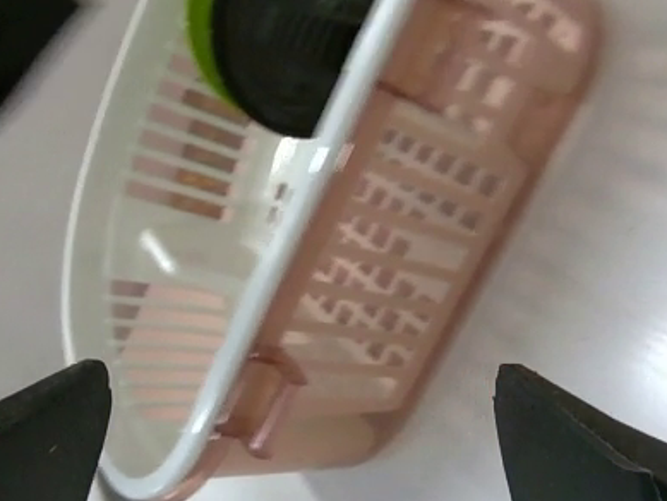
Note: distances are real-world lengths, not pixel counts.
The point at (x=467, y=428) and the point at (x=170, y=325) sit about 25.9 cm from each other.
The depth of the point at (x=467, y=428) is 39.8 cm.
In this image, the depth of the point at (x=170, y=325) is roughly 54.0 cm.
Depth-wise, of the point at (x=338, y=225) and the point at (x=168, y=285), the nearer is the point at (x=338, y=225).
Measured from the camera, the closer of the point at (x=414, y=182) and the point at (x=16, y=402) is the point at (x=16, y=402).
